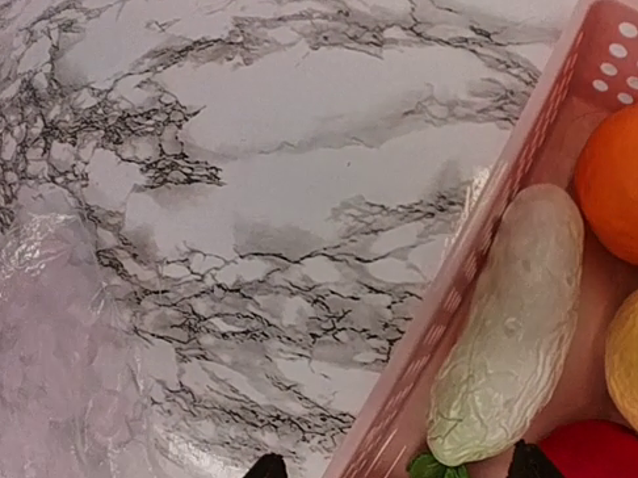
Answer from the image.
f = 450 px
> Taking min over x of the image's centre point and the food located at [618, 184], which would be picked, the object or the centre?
The centre.
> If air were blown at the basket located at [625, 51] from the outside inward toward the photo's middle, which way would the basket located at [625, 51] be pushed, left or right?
Left.
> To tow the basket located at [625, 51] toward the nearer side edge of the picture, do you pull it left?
No.
